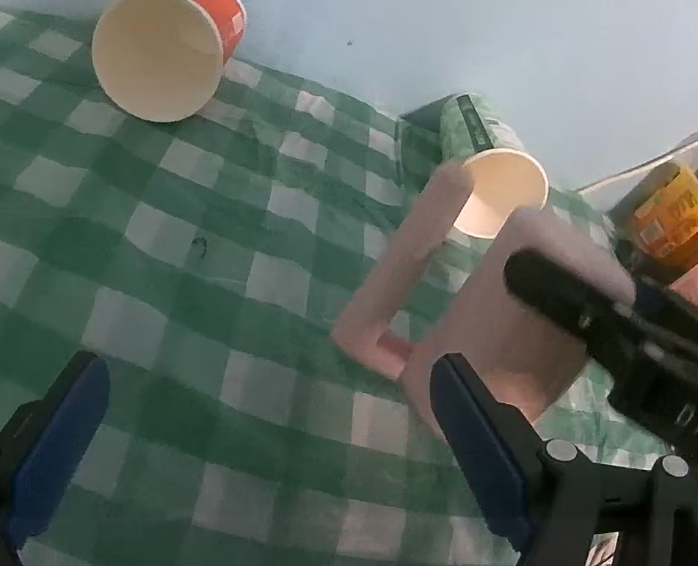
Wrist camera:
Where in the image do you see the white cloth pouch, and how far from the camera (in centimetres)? Not in view
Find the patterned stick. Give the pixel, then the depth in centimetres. Patterned stick not found
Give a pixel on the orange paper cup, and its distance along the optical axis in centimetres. 166,61, 23.6cm
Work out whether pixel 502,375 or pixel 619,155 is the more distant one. Pixel 619,155
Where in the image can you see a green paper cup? 491,169
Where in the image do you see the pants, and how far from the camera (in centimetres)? Not in the image
